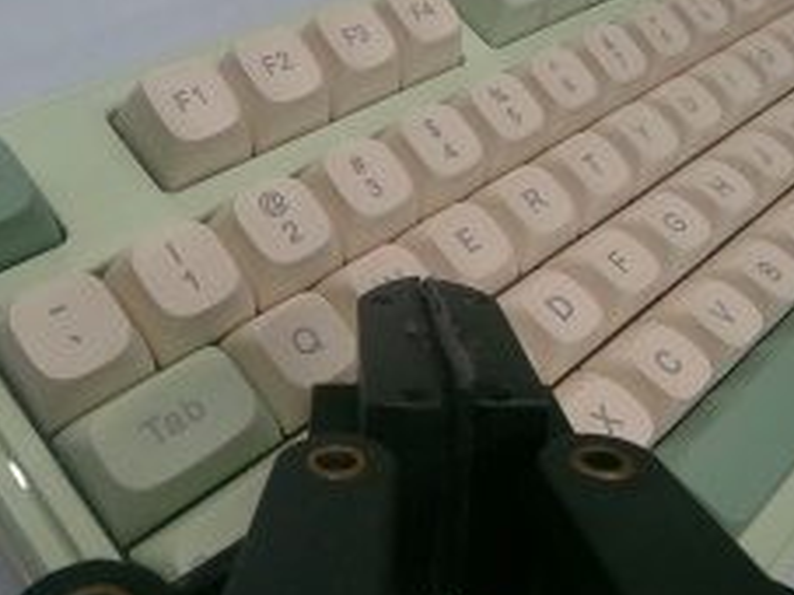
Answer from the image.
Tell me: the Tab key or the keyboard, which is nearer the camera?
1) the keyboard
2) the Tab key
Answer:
2) the Tab key
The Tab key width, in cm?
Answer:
1.8 cm
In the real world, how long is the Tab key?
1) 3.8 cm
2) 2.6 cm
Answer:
2) 2.6 cm
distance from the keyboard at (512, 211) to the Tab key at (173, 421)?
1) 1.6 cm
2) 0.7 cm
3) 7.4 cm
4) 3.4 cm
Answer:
3) 7.4 cm
